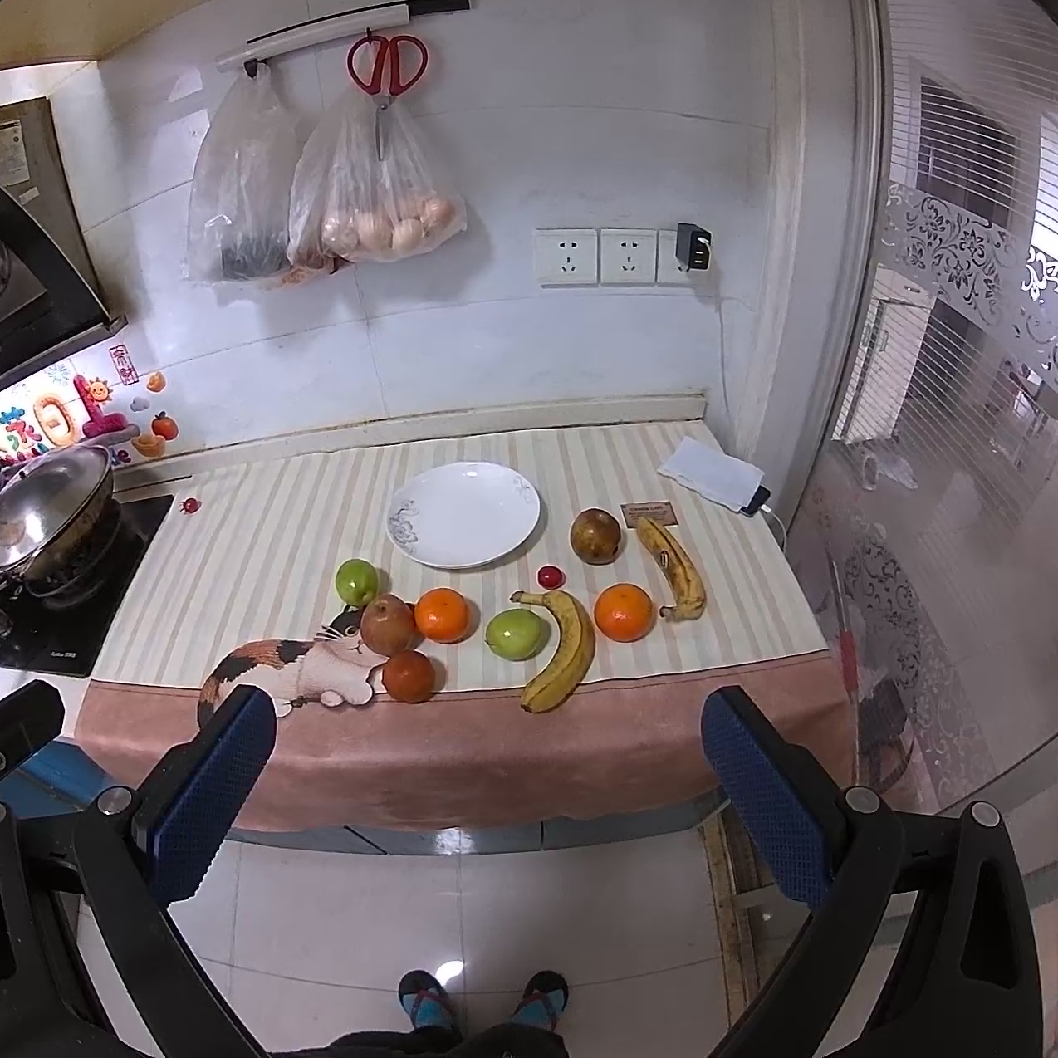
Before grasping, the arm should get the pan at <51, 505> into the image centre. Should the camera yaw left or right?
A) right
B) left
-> B) left
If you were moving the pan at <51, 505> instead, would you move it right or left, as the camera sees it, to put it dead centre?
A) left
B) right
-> B) right
